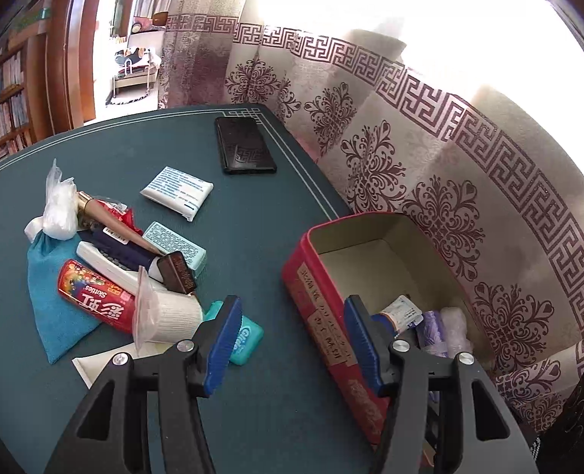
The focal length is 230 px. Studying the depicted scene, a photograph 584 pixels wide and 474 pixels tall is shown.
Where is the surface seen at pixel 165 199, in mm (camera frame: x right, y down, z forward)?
(-141, -42, 234)

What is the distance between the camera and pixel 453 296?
236 mm

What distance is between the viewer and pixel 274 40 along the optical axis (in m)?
0.343

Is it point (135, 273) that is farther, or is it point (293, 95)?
point (293, 95)

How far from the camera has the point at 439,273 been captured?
252mm

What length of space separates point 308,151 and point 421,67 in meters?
0.272

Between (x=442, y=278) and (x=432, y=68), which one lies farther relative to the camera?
(x=442, y=278)

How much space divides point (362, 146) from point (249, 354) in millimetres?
272

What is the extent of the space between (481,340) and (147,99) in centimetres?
324.6

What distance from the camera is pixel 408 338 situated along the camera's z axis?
0.728 ft

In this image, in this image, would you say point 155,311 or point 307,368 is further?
point 307,368

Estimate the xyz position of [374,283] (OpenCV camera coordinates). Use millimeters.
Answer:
(98, 54, 261)

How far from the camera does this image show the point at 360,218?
0.238 metres

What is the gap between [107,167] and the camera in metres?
0.253

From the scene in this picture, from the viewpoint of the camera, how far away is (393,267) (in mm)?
285

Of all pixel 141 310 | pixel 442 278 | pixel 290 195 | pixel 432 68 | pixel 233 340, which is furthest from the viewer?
pixel 290 195

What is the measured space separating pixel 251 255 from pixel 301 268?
0.071 metres

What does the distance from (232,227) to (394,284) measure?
0.678 feet

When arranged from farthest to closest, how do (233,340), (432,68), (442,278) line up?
(442,278) → (432,68) → (233,340)

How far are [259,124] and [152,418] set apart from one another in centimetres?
47.2

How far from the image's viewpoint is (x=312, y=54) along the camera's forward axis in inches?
11.06

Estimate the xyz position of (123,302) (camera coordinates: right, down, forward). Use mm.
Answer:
(-131, 50, 142)

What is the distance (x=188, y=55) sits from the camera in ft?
1.202
